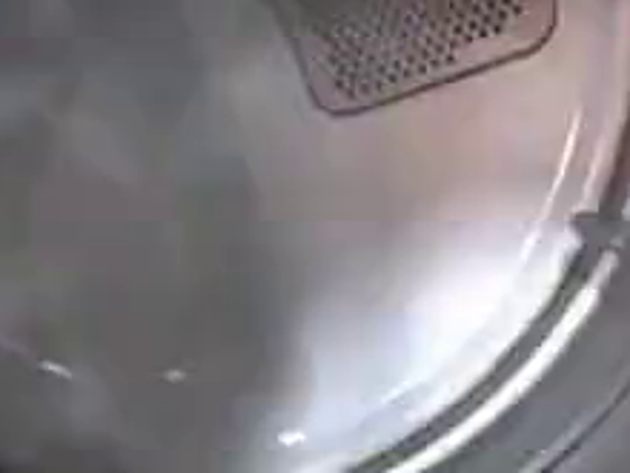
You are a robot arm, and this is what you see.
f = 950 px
| distance from the spot at pixel <502, 176> to the spot at pixel <127, 262> (millimeters) | 253 |
| true distance the back wall at <150, 127> to the spot at pixel <436, 368> (millimeters) | 248 |
| distance camera to the back wall at <150, 127> (millimeters) | 631 |
| the spot at pixel <436, 368> z distance from camera (millimeters) | 639 |
| 3D dist the spot at pixel <451, 196> to the spot at pixel <113, 141> (millimeters) | 225 |
| the spot at pixel <113, 141> camera range (millimeters) | 630 |
| the spot at pixel <101, 124> camera distance (millimeters) | 627 |
